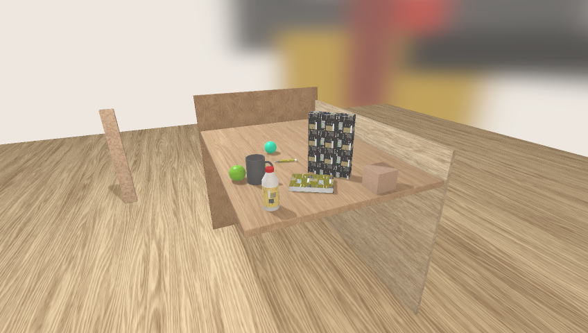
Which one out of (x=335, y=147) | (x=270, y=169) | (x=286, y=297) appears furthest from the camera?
(x=286, y=297)

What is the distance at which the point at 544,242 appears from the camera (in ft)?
6.90

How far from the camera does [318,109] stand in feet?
7.19

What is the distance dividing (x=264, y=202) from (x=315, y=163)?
367 millimetres

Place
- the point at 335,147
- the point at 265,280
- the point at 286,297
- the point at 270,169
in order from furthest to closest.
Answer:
the point at 265,280 → the point at 286,297 → the point at 335,147 → the point at 270,169

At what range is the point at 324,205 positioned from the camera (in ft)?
3.45

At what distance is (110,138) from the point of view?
241.7 centimetres

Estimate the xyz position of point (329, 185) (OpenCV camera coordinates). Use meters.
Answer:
(0.143, 0.078, 1.149)

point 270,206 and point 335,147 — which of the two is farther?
point 335,147

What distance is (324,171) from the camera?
4.208 feet

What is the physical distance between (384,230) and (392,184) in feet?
2.09

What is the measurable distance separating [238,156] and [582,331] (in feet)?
6.57

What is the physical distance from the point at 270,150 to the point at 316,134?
0.37 m

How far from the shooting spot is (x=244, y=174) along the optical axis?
4.037ft

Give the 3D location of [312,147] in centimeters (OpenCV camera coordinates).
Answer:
(8.2, -8.5, 126.1)

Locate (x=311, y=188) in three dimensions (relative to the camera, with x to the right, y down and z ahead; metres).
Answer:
(0.071, 0.088, 1.139)

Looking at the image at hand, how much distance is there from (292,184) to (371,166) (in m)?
0.33

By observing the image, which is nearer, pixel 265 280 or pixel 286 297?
pixel 286 297

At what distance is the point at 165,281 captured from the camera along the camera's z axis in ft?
5.87

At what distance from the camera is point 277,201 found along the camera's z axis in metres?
1.02

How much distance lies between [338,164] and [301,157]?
0.30m

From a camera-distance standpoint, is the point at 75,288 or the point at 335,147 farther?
the point at 75,288

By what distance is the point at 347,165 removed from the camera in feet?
4.03
